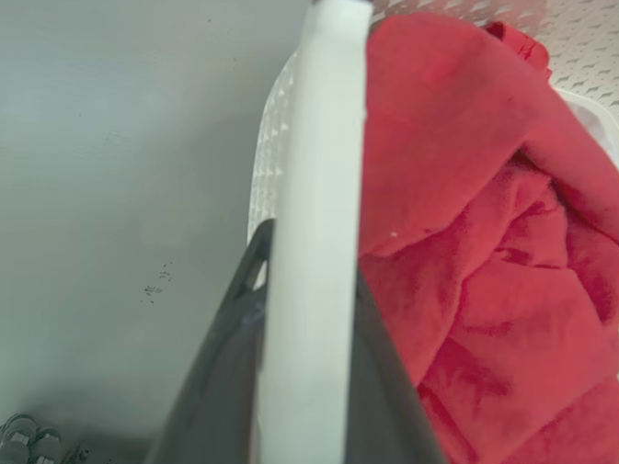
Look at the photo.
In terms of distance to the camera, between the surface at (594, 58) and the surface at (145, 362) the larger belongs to the surface at (145, 362).
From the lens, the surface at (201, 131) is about 392 mm away.
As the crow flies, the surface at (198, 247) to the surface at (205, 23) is 195 mm.
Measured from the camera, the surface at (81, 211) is 363 mm away.
